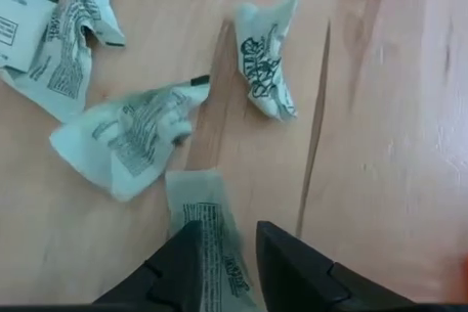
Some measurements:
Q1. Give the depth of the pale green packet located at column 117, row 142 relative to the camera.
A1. 10.9 cm

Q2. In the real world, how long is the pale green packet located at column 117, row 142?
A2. 5.0 cm

